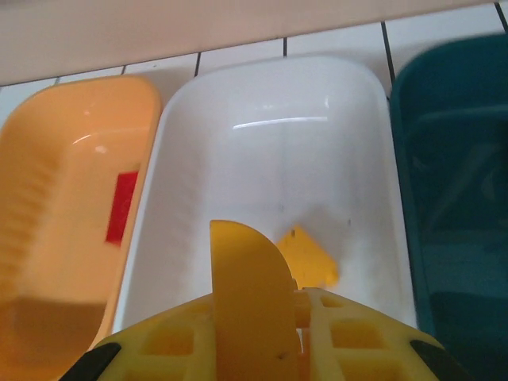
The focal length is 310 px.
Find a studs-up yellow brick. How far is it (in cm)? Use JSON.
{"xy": [314, 269], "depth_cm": 19.9}
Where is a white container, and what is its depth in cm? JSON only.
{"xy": [271, 146], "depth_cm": 28.0}
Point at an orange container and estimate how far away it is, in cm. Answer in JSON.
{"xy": [80, 134], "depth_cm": 33.0}
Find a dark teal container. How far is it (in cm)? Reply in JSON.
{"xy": [448, 102], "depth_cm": 24.2}
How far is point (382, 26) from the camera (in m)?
0.312
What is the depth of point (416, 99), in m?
0.232
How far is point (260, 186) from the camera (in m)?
0.267
